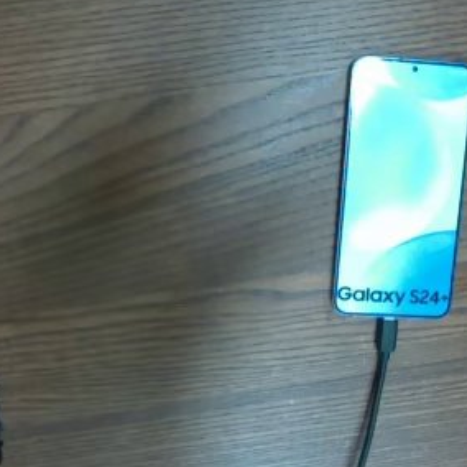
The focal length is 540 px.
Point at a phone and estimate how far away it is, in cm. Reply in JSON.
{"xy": [408, 94], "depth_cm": 31.9}
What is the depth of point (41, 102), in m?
0.314
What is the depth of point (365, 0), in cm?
31.9
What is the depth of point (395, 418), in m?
0.353
